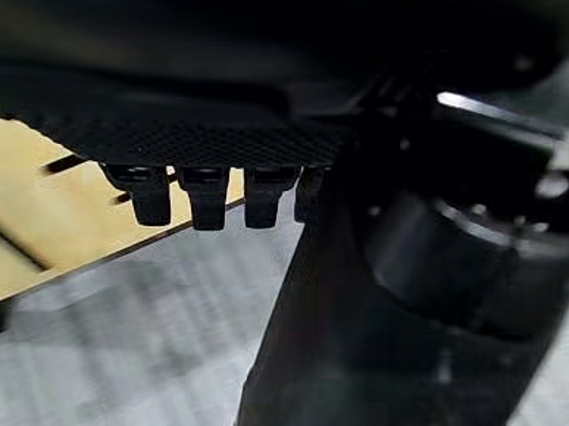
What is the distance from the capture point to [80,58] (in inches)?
2.00

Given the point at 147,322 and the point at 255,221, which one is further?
the point at 147,322

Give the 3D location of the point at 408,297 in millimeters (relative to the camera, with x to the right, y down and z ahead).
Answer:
(14, 9, 49)

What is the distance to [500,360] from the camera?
5.1 centimetres

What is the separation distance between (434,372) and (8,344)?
770mm

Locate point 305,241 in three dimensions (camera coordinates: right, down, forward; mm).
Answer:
(3, 4, 64)

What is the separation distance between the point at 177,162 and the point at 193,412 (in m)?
0.617

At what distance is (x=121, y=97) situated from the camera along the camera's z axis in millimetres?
57

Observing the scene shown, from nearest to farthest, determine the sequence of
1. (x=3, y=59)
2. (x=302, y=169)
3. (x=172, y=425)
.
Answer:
(x=3, y=59)
(x=302, y=169)
(x=172, y=425)

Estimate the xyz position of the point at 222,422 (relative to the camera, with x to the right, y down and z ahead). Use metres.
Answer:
(-0.087, 0.301, 0.603)

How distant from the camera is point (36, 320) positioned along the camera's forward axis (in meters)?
0.667

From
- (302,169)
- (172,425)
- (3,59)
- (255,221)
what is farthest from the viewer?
(172,425)

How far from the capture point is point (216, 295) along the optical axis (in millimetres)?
696

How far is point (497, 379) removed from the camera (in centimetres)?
5.2

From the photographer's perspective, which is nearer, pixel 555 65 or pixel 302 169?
pixel 555 65

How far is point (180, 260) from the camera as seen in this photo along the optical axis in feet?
2.367

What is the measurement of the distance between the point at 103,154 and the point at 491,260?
6.2cm

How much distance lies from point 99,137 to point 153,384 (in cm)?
63.9

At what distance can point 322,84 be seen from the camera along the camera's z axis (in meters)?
0.055

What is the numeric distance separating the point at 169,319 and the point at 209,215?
542mm

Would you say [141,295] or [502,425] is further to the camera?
[141,295]

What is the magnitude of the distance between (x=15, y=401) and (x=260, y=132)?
72.9cm

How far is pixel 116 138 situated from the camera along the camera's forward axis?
0.230 feet
